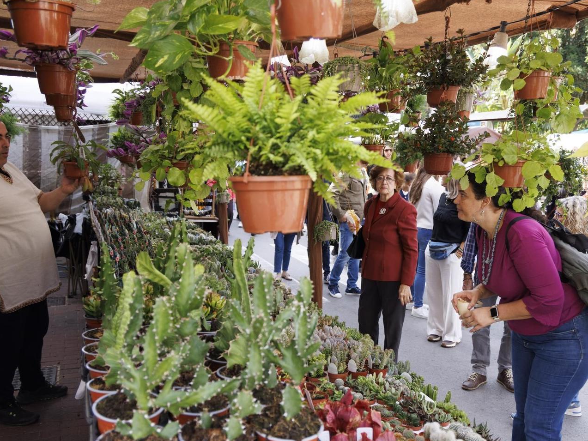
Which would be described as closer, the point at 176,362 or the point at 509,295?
the point at 176,362

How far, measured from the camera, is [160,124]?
2.90m

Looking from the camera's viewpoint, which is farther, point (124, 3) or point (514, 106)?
point (124, 3)

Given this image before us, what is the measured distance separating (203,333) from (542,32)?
9.95ft

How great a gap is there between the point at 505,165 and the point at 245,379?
2.15 metres

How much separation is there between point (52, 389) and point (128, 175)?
9.91 ft

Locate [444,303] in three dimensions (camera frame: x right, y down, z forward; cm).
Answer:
(151, 83, 562)

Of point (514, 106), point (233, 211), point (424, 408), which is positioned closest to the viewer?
point (424, 408)

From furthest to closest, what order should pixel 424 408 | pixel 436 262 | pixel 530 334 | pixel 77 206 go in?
1. pixel 77 206
2. pixel 436 262
3. pixel 530 334
4. pixel 424 408

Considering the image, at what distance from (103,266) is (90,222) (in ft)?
13.5

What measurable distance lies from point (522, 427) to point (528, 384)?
26cm

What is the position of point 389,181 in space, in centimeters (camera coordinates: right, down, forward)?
(71, -29, 426)

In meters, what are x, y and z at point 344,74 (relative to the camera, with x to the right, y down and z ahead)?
(0.30, -0.85, 3.38)

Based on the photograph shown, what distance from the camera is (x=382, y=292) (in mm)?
4455

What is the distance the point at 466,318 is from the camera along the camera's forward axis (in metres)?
2.70

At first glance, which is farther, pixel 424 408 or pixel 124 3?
pixel 124 3

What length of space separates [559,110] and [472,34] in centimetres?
229

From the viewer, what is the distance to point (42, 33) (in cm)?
231

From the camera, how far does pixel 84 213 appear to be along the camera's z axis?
21.4 ft

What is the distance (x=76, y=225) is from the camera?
6.46 meters

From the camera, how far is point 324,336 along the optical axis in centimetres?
294

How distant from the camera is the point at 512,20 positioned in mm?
4739

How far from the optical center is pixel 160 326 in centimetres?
133
